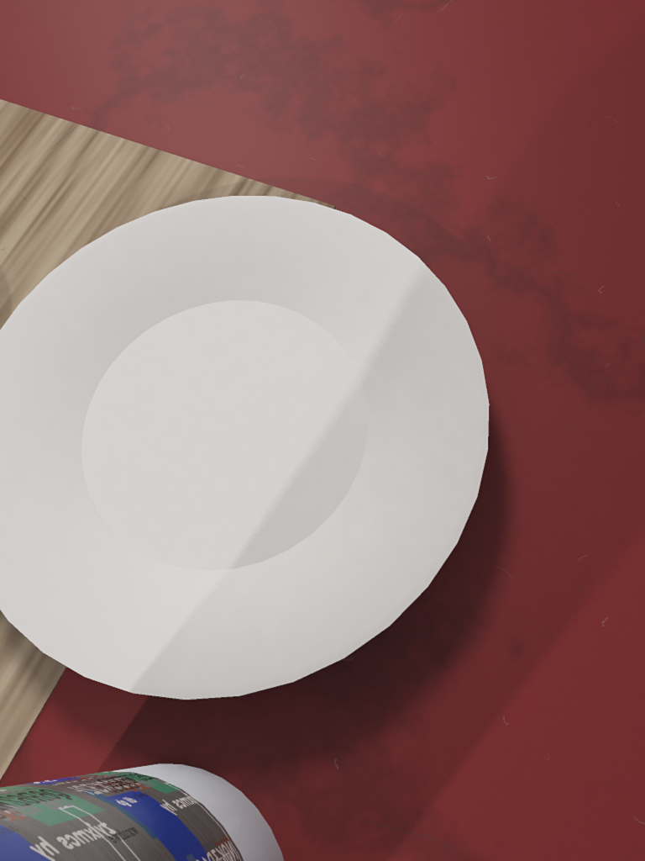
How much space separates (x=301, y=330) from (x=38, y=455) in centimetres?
10.2

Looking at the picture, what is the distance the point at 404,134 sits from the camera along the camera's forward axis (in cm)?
29.3

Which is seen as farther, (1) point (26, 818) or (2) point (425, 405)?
(2) point (425, 405)

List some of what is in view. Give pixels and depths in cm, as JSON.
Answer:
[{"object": "plate", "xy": [232, 446], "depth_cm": 24.1}]

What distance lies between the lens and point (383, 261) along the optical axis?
0.822ft

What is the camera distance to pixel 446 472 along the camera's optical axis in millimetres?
218

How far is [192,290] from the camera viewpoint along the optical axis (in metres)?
0.265

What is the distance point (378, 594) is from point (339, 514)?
31 mm

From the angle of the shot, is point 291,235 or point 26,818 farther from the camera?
point 291,235

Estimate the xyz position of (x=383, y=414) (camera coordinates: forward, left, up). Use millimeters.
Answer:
(236, -21, 5)

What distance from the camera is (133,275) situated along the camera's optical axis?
0.265 metres

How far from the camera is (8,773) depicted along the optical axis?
213 millimetres

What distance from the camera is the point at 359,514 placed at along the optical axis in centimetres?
22.3

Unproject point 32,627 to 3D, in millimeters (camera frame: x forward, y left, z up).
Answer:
(212, 88, -60)

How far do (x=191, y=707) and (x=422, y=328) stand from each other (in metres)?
0.143

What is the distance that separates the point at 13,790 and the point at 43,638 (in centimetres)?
9.3

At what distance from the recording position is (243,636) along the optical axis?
0.680ft

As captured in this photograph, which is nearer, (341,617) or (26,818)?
(26,818)
